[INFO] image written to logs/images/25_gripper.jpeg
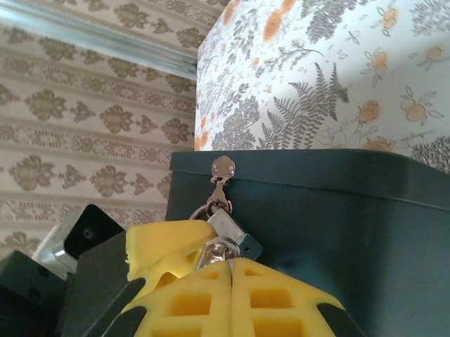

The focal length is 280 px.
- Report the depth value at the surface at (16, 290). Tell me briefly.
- Maybe 4.4 inches.
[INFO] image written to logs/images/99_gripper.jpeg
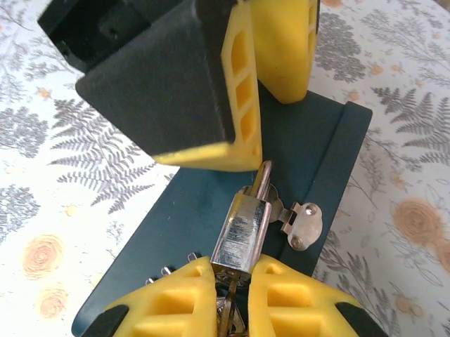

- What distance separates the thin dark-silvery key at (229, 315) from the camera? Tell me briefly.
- Roughly 3.2 inches from the viewpoint.
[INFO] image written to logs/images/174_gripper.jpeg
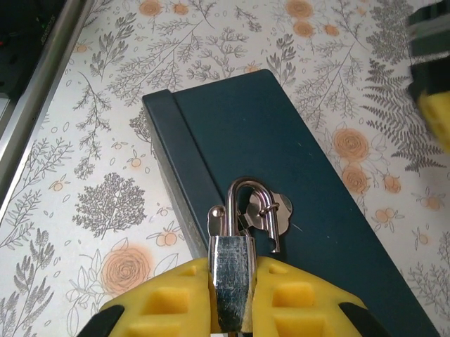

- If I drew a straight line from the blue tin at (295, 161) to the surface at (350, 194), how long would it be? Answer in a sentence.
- That's roughly 6.4 inches.
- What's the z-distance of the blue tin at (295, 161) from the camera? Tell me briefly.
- 5.4 inches or so.
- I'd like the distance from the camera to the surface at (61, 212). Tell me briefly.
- Somewhere near 9.4 inches.
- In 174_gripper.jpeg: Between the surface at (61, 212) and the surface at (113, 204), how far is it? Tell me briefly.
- Best guess: 1.7 inches.
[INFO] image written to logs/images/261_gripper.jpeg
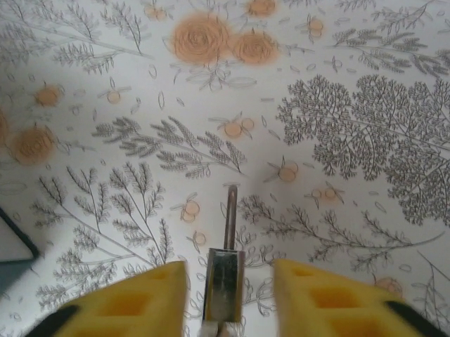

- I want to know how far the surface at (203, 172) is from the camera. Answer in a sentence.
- It's 7.2 inches away.
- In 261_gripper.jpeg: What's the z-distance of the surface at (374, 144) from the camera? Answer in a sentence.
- It's 7.4 inches away.
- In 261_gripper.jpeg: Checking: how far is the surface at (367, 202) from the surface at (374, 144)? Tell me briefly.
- 1.6 inches or so.
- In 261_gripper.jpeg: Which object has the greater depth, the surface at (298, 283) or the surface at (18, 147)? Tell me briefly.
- the surface at (18, 147)
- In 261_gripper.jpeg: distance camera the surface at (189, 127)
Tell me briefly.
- 7.5 inches.
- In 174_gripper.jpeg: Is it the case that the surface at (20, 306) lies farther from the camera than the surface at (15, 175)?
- Nope
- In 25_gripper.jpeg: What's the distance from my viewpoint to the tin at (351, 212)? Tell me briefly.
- 3.7 inches from the camera.
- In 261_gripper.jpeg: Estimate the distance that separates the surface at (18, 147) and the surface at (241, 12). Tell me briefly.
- Best guess: 7.5 inches.
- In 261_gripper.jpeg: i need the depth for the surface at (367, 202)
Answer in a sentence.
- It's 7.0 inches away.
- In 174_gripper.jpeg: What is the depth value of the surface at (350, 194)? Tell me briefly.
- Approximately 10.7 inches.
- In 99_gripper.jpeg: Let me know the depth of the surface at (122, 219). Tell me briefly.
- Looks like 9.8 inches.
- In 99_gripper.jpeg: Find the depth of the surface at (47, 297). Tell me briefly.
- Around 8.6 inches.
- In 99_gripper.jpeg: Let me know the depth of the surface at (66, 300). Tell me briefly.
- Depth: 8.6 inches.
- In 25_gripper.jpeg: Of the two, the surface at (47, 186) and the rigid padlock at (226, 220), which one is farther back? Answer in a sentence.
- The surface at (47, 186) is further.
